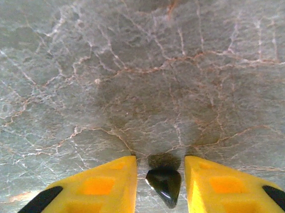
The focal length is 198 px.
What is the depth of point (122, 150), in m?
0.089
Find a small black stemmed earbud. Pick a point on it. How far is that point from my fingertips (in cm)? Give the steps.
Where the fingertips would meet: pixel (162, 164), depth ≈ 9.3 cm
Small black stemmed earbud: pixel (165, 183), depth ≈ 8.9 cm
Ahead = object depth - fingertip depth = 8.9 - 9.3 = -0.4 cm
Right of the fingertips ≈ 0.1 cm
Down from the fingertips ≈ 0.7 cm
Straight-line distance = √(ahead² + right² + down²) = √((-0.4)² + 0.1² + 0.7²) = 0.8 cm
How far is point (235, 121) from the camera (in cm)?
7.5
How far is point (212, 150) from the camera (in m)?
0.085
